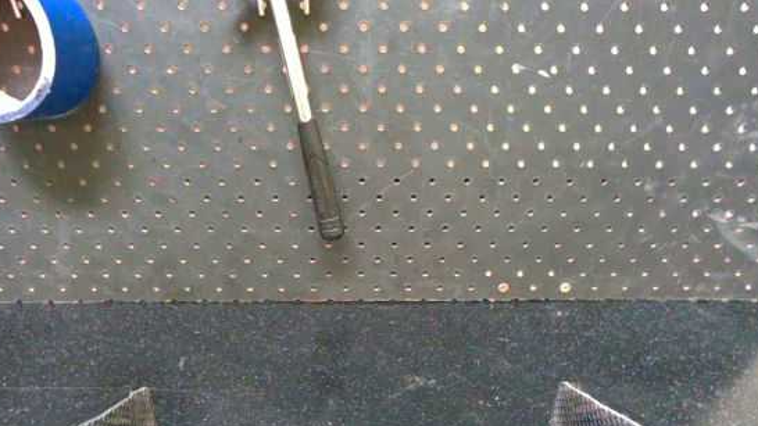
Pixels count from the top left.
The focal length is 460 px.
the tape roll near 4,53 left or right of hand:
Left.
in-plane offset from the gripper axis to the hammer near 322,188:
Left by 2.6 centimeters / down by 4.0 centimeters.
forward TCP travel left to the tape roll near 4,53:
24.6 centimeters.
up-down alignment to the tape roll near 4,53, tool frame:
Up by 4.9 centimeters.
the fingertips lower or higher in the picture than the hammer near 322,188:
Lower.
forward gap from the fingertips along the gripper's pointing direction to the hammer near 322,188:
23.5 centimeters.
